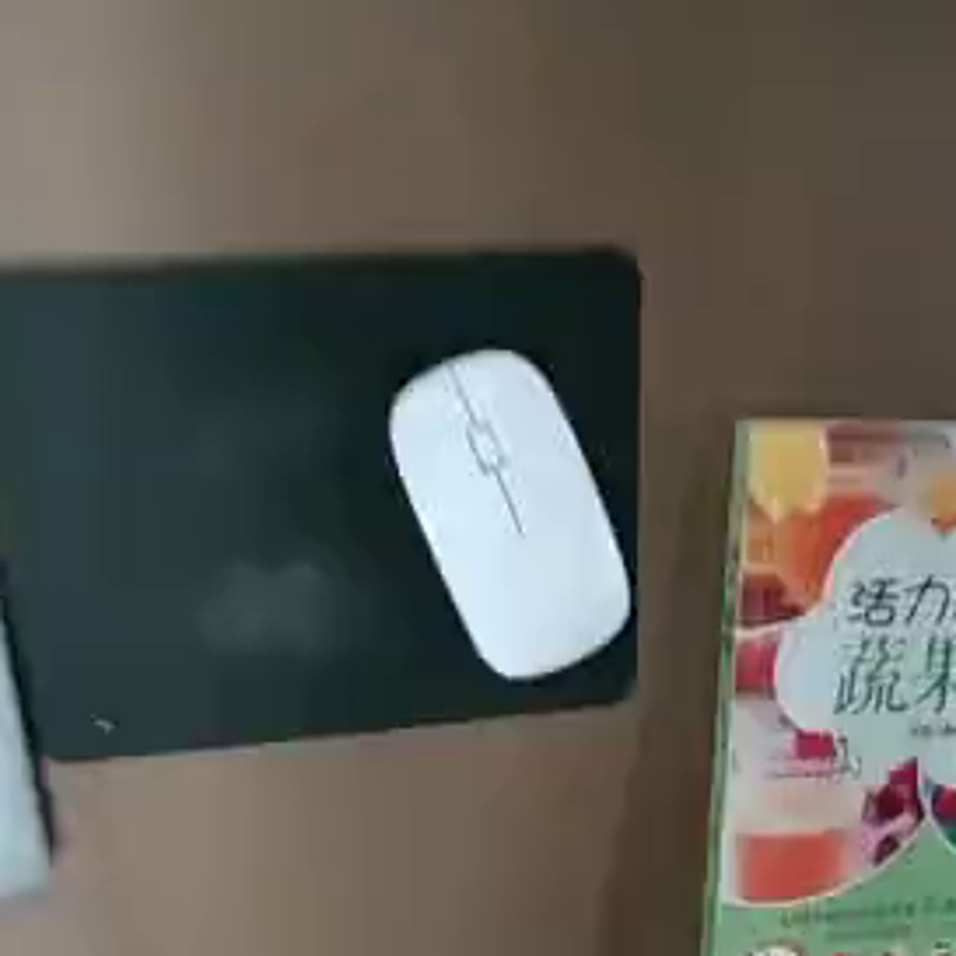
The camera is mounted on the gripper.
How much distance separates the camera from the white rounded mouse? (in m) Roughly 0.436 m.
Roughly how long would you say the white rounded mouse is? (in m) 0.113 m, roughly.
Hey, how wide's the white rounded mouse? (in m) Just about 0.056 m.
